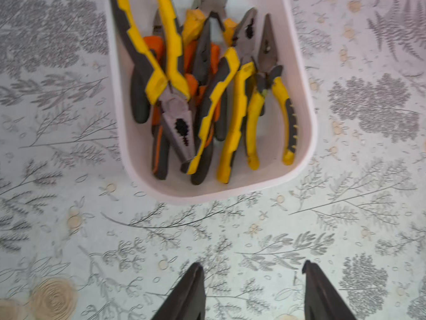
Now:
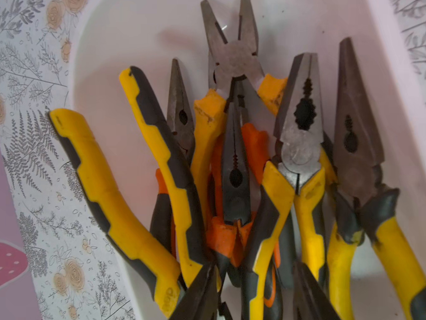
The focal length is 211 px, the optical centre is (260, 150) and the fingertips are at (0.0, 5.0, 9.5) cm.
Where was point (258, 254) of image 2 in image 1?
[215, 89]
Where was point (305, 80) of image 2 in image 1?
[251, 18]
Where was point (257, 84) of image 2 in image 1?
[222, 19]
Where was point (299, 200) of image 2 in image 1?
[239, 72]
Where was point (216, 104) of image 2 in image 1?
[201, 16]
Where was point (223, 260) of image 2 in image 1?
[188, 96]
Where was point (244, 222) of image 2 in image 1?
[202, 83]
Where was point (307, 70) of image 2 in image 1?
[253, 15]
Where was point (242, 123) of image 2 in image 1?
[209, 37]
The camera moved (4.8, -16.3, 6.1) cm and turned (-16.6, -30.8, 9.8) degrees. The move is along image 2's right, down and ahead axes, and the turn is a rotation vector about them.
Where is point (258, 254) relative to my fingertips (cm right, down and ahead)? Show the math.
Same point in image 1: (215, 89)
Lens distortion: small
Without the rotation = (215, 89) rotated by (16.6, 30.8, -9.8) degrees = (316, 11)
Shift in y = 11 - 254 = -243 px
Pixels from centre = 11 - 150 = -139 px
Depth = (focal length * move down - pixels from centre * move ahead) / shift = (211 * (-16.3) - (-139) * 6.1) / (-243) = (-3439.3 - (-847.9)) / (-243) = -2591.4 / (-243) = 10.7 cm
Right of the camera ~ -0.1 cm
Down from the camera ~ 4.9 cm
Offset = (right, down, depth) - fingertips = (-0.1, 4.9, 10.7) - (0.0, 5.0, 9.5) = (-0.1, -0.1, 1.2) cm
Between the fingers? maybe
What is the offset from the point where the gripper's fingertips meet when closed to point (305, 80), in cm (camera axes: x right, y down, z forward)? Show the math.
Same point in image 1: (251, 18)
Lens distortion: small, but non-square pixels can throw off triangulation
Depth by eye ~ 9.7 cm
Right of the camera ~ 2.1 cm
Down from the camera ~ -3.0 cm
Offset = (right, down, depth) - fingertips = (2.1, -3.0, 9.7) - (0.0, 5.0, 9.5) = (2.1, -8.0, 0.2) cm
Between the fingers? no
